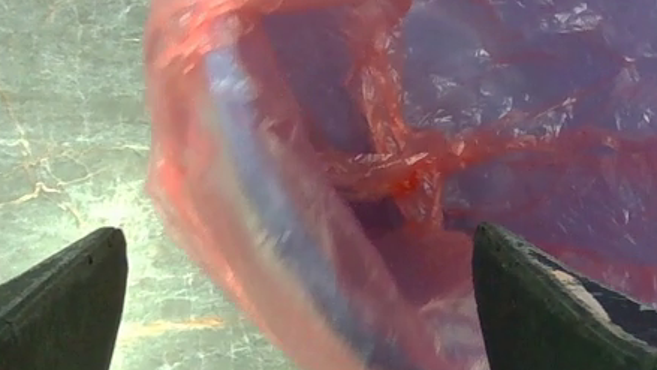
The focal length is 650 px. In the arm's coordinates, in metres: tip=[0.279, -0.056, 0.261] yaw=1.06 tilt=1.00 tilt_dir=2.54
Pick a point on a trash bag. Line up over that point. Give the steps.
Trash bag: at (544, 17)
Spot straight below the gripper: (243, 238)
Offset right in the image ≈ 0.155 m
Offset up in the image ≈ 0.117 m
Image right, in the arm's axes = (cos(yaw), sin(yaw)) = (cos(1.06), sin(1.06)) = (0.489, 0.872)
Image up, in the arm's axes = (-sin(yaw), cos(yaw)) = (-0.872, 0.489)
Move = offset right × image right + offset up × image up = 0.155 × (0.489, 0.872) + 0.117 × (-0.872, 0.489) = (-0.026, 0.192) m
Goal = tip + move = (0.279, -0.056) + (-0.026, 0.192) = (0.253, 0.136) m
Length of the move = √((-0.026)² + 0.192²) = 0.194 m
Lined up before moving (within 0.02 m)? 0.194 ≥ 0.02, so no
